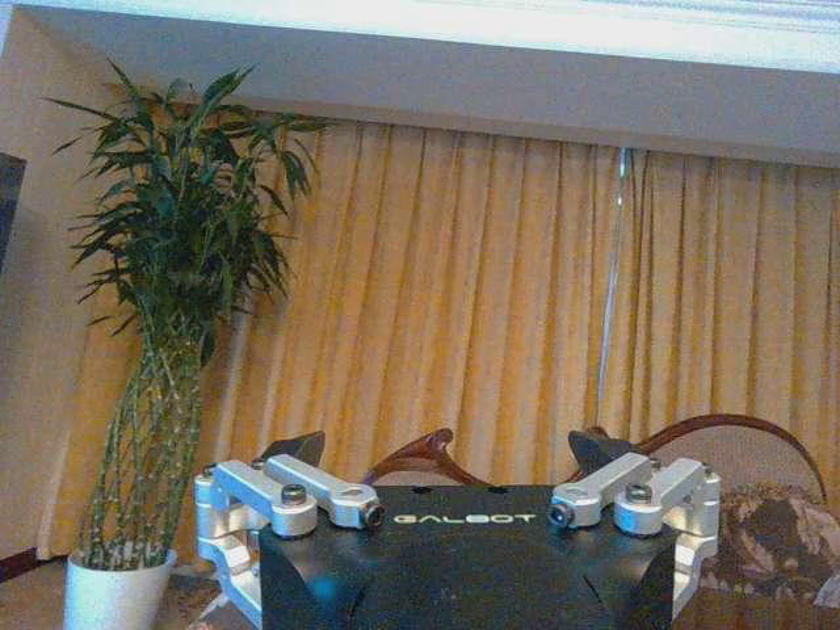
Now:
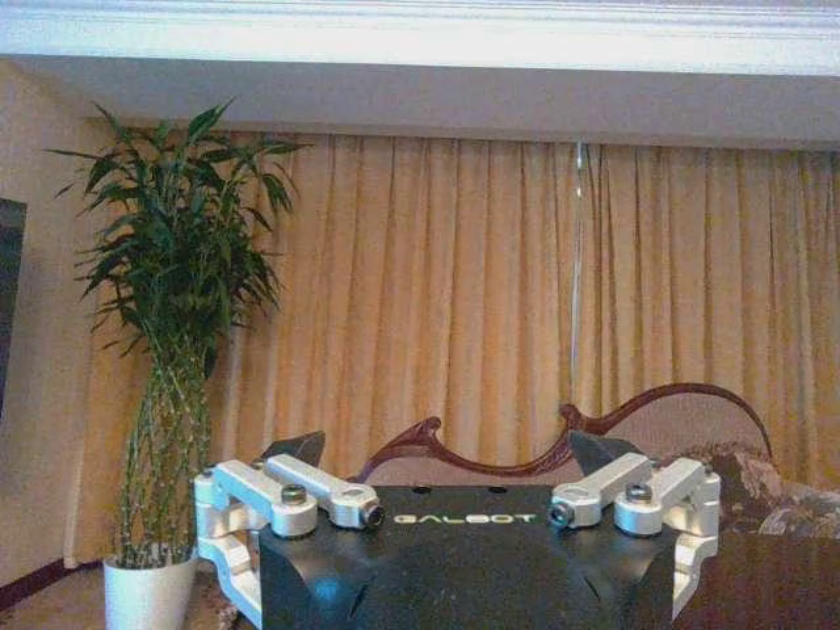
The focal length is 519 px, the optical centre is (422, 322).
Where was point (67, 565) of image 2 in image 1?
[40, 555]
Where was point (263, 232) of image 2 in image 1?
[277, 214]
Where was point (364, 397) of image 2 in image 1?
[371, 401]
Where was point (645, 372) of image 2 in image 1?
[680, 400]
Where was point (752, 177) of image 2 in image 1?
[812, 197]
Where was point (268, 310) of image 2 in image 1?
[276, 299]
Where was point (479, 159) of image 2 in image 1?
[515, 158]
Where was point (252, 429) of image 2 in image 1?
[250, 427]
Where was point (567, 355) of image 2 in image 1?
[596, 374]
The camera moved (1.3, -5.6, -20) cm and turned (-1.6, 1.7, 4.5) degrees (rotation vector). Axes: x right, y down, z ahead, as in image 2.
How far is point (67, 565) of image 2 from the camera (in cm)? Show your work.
Same point in image 1: (40, 555)
Lens distortion: small
Without the rotation = (40, 555) rotated by (1.6, -1.7, -4.5) degrees = (40, 573)
Shift in x = 40 − 67 = -27 px
Pixels from centre = 40 − 422 = -382 px
Depth = (focal length × move right − pixels from centre × move ahead) / shift = (519 × 1.3 − (-382) × (-20)) / (-27) = (674.7 − 7640) / (-27) = -6965.3 / (-27) = 258.0 cm
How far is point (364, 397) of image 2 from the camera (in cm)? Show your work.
Same point in image 1: (371, 401)
Lens distortion: small
Without the rotation = (371, 401) rotated by (1.6, -1.7, -4.5) degrees = (361, 391)
Shift in y = 391 − 397 = -6 px, too small to triangulate
Estimated depth ≈ 265.0 cm
